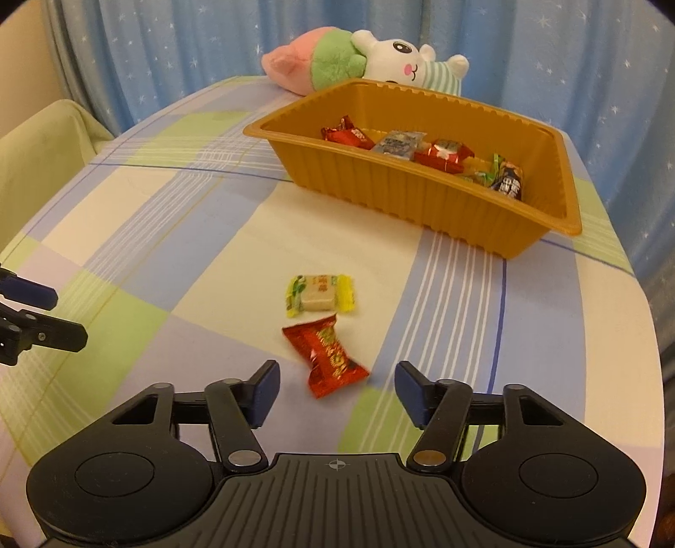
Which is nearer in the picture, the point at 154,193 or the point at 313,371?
the point at 313,371

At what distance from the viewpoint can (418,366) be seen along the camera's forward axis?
182 mm

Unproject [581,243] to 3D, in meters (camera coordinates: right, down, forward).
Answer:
(0.243, -0.049, 0.243)

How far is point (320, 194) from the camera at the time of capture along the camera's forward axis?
0.945 ft

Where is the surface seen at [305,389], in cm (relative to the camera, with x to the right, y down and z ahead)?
(-1.8, 5.6, 17.6)

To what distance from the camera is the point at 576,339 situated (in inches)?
7.21

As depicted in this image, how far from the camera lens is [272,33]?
574 millimetres

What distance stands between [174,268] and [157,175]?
19.0cm

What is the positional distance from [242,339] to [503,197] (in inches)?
7.48

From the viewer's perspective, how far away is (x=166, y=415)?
0.069m

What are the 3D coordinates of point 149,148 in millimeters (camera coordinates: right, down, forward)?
(-295, -226, 398)

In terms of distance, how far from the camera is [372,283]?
0.222 meters

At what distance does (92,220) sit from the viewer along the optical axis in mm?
294

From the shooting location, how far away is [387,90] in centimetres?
33.3

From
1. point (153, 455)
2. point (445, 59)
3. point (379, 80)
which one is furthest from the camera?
point (445, 59)

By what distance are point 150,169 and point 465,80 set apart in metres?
0.656

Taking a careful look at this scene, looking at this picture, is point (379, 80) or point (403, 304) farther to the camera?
point (379, 80)

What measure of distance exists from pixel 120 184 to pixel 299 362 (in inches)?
14.39

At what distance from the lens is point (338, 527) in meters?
0.040

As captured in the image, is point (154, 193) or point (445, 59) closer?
point (154, 193)

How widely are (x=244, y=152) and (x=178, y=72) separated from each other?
0.736 m

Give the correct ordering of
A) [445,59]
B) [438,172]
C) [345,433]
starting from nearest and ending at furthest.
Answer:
[345,433] < [438,172] < [445,59]

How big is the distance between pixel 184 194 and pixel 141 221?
5.6 cm
